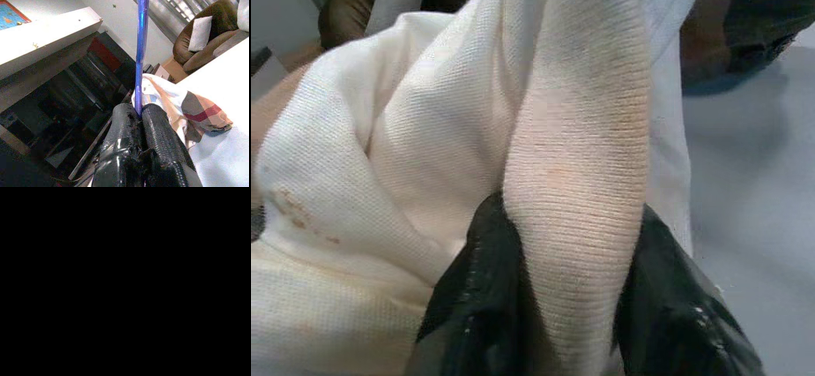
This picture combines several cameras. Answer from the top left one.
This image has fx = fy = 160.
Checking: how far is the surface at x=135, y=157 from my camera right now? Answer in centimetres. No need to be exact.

6 cm

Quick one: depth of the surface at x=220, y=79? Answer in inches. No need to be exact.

19 in

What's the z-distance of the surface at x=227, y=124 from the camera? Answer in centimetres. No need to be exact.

31 cm

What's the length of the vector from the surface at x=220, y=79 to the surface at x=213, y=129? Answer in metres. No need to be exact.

0.23 m

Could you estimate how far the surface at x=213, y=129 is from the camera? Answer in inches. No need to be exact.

12 in

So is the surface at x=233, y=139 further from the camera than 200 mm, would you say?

Yes

